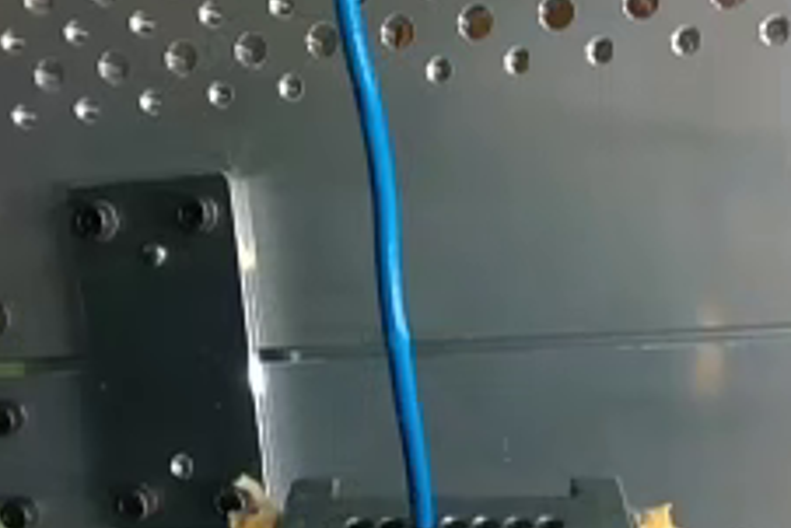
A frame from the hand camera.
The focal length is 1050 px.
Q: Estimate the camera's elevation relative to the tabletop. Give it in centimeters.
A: It's 26.9 cm up.
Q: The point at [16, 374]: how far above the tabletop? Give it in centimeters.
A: It's 0.0 cm up.
